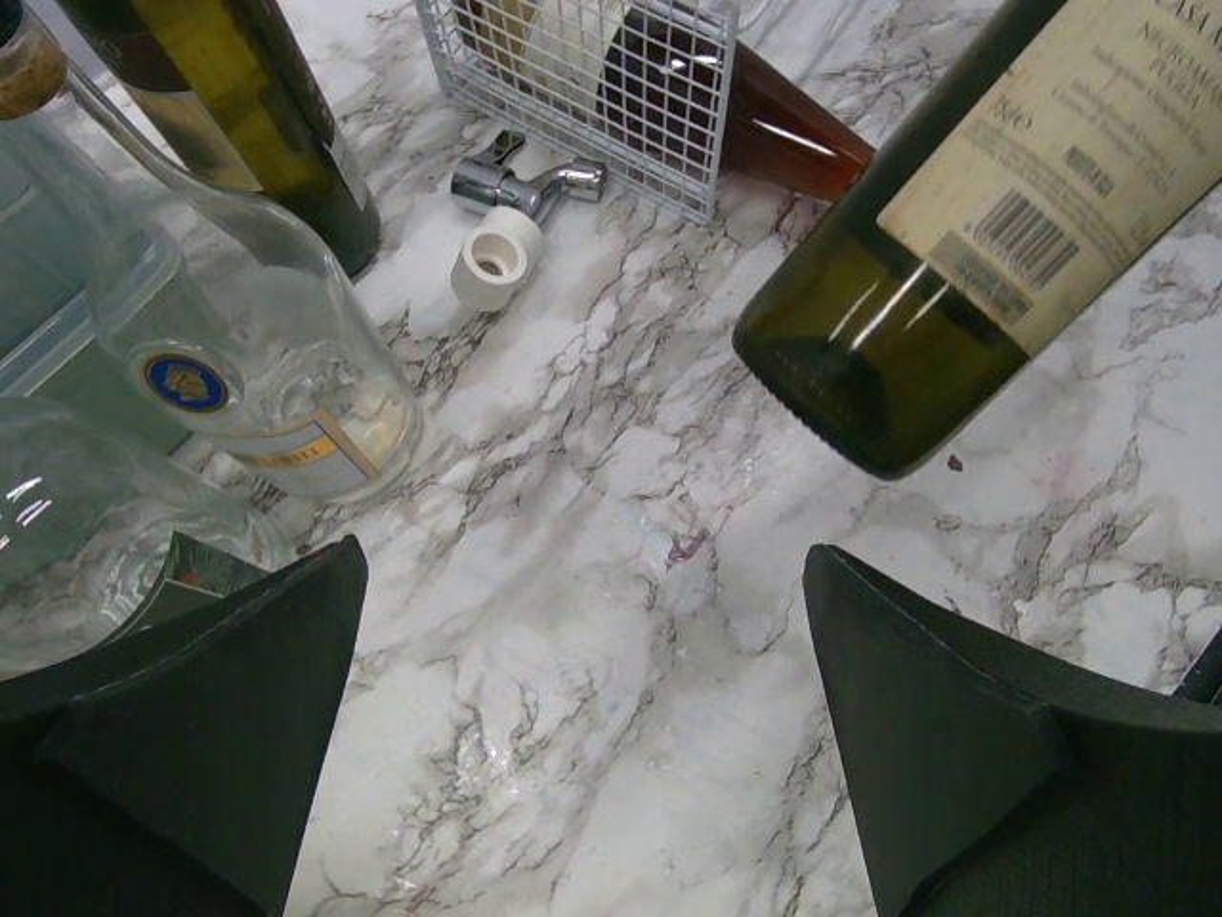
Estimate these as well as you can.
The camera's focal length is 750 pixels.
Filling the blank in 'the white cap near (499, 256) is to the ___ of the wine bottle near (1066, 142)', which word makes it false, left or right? right
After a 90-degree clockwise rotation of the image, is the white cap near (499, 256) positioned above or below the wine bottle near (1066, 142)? above
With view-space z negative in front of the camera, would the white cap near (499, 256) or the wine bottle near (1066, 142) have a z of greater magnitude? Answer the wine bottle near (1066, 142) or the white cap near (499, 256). the white cap
